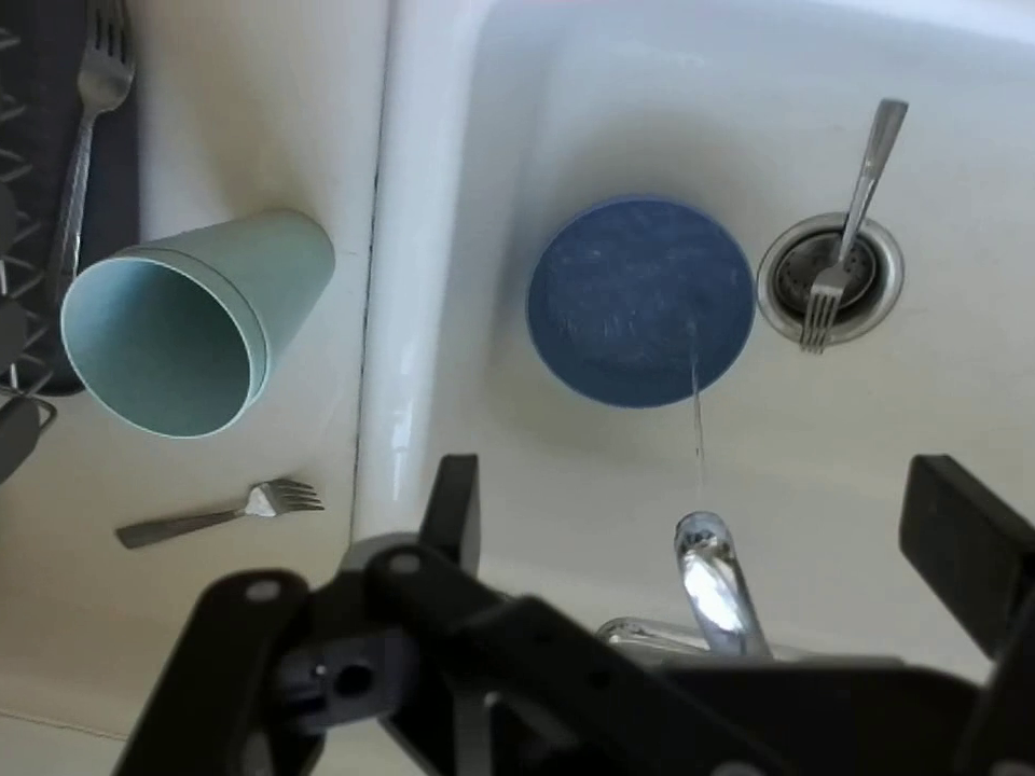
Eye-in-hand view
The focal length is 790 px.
Check whether the width of the blue bowl at (x=640, y=303) is under 10 centimetres. Answer yes or no. no
Which sits closer to the camera, the fork at (x=849, y=232) or the spout at (x=721, y=592), in this frame? the spout
How far away from the viewer does the blue bowl at (x=640, y=303) sit in centimeters? Roughly is fine. Say it as you would aloud. fifty-nine centimetres
